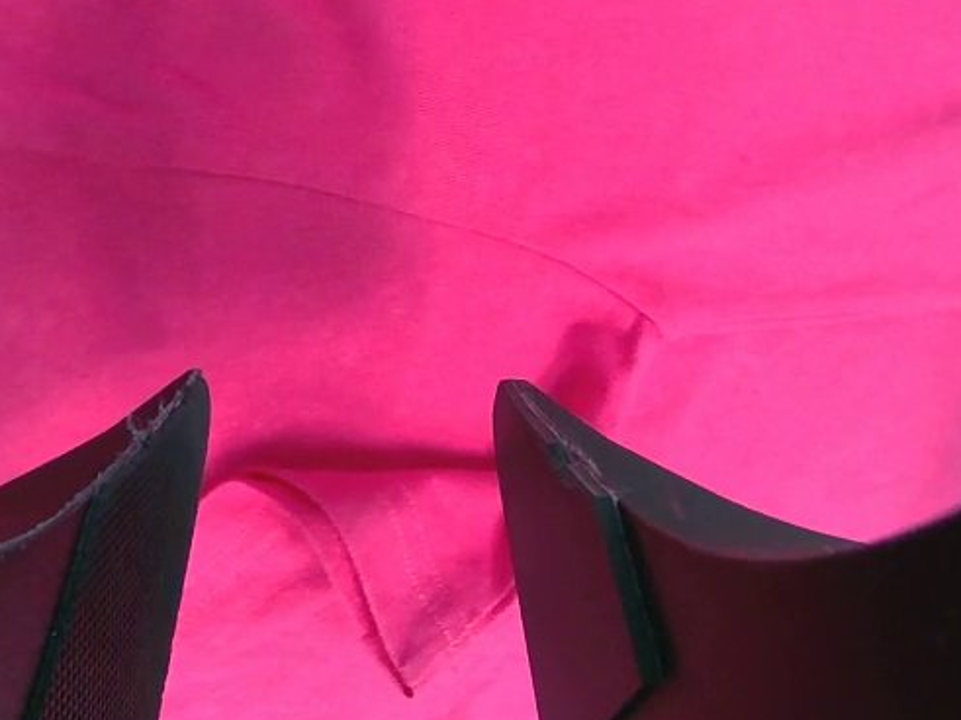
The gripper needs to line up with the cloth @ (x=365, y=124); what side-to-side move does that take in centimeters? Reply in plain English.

The horizontal offset in the image from the tool tip to the cloth is 0.2 centimetres right.

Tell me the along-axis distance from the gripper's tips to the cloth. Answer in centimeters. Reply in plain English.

The gripper's remaining advance to be level with the cloth is 4.5 centimetres.

